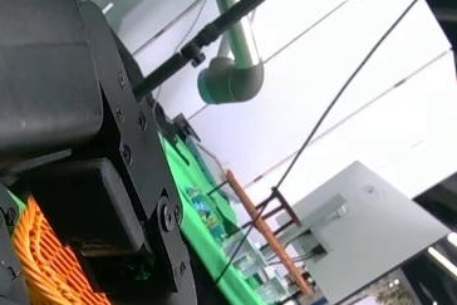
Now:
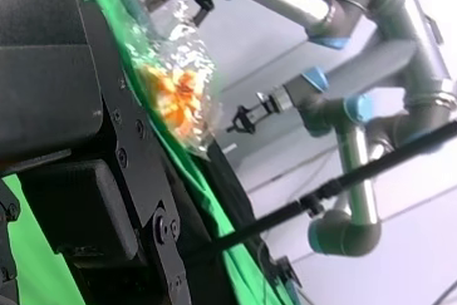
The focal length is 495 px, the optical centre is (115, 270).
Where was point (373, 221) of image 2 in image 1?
[255, 63]
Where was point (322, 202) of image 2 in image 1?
[202, 50]
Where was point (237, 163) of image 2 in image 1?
[118, 23]
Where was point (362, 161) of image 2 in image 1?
out of view
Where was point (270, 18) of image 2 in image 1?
out of view
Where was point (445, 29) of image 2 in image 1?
out of view
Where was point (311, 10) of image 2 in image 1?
out of view
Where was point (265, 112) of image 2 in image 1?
out of view
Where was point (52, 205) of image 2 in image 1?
on the gripper
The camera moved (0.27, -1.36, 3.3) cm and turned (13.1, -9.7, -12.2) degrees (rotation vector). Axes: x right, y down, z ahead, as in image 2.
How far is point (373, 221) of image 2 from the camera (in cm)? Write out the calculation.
Same point in image 1: (255, 63)
Lens distortion: small
With the camera's turn undone = (255, 63) rotated by (-13.1, 9.7, 12.2) degrees = (369, 219)
Disparity in x = 369 - 373 = -4 px, too small to triangulate
Depth by eye ≈ 133.8 cm
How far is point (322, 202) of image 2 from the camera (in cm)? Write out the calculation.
Same point in image 1: (202, 50)
Lens distortion: small
With the camera's turn undone = (202, 50) rotated by (-13.1, 9.7, 12.2) degrees = (315, 198)
Disparity in x = 315 - 322 = -7 px, too small to triangulate
Depth by eye ≈ 76.7 cm
